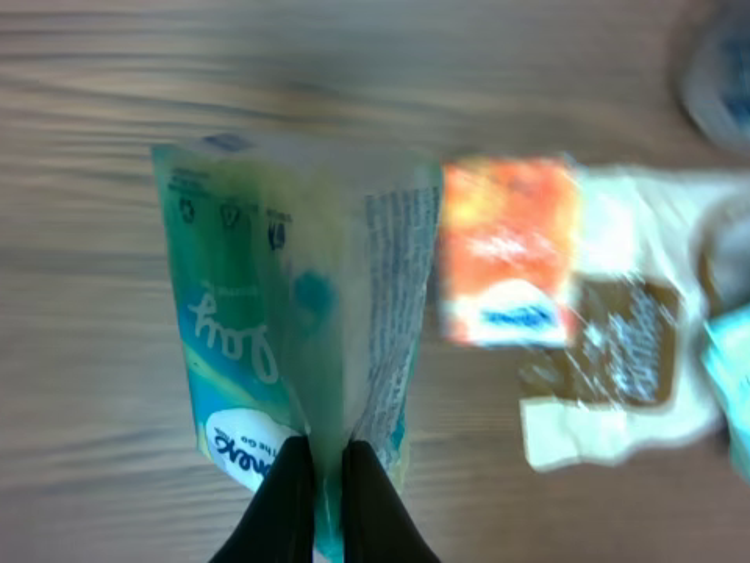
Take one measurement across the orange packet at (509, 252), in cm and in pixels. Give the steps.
True size: about 5.9 cm
Edge pixels: (441, 252), (575, 252)
Size in the image = 575 - 441 = 134 px
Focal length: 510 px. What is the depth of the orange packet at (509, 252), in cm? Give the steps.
Depth = focal length * true size / size in the image = 510 * 5.9 / 134 = 22.5 cm
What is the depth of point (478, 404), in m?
0.255
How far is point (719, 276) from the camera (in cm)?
22.5
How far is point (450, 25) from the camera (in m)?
0.195
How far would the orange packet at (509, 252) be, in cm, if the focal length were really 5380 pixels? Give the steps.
Depth = focal length * true size / size in the image = 5380 * 5.9 / 134 = 236.9 cm
